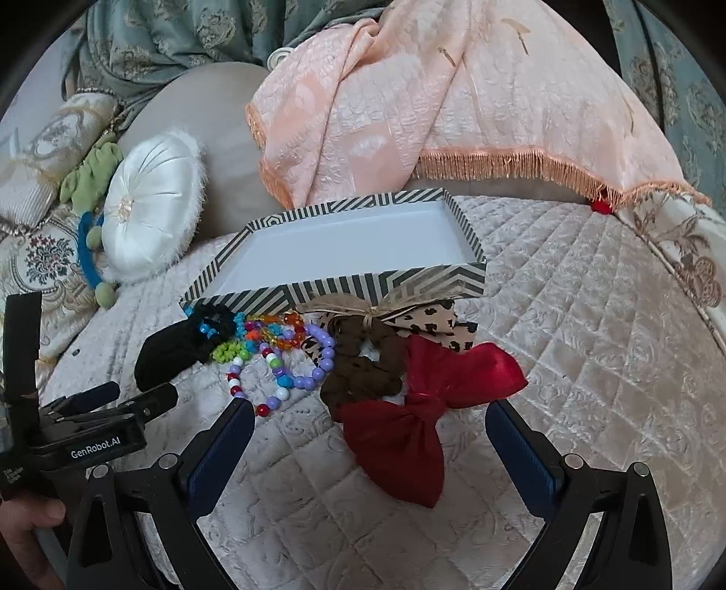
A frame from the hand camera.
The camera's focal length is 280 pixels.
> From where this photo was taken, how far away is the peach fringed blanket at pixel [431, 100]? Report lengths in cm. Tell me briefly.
Roughly 34.1 centimeters.
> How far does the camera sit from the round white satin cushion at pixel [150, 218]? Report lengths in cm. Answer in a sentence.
The camera is 43.7 centimeters from the round white satin cushion at pixel [150, 218].
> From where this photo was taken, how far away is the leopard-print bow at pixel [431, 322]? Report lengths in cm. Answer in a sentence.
Its depth is about 17.8 centimeters.
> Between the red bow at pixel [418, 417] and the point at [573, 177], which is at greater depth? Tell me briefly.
Farther: the point at [573, 177]
